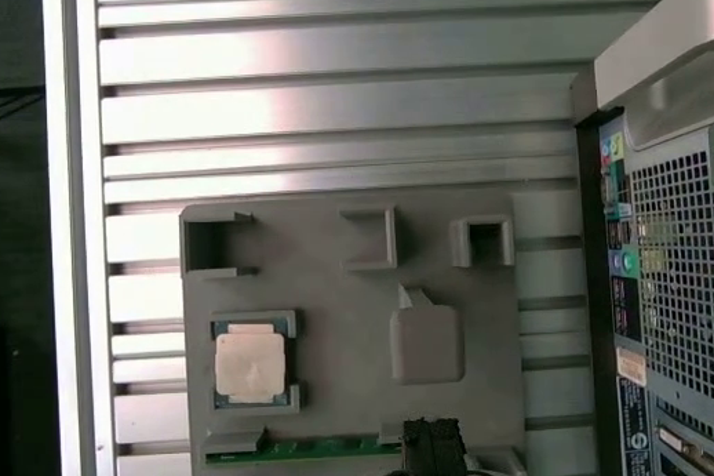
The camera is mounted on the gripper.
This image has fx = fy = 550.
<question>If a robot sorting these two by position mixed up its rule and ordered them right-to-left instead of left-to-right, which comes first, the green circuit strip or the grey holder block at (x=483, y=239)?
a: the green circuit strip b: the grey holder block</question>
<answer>b</answer>
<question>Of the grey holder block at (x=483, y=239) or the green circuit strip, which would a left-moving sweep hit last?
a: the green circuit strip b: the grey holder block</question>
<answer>a</answer>
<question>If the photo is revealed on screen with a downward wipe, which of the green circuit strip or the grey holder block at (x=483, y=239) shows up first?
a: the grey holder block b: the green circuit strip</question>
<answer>a</answer>
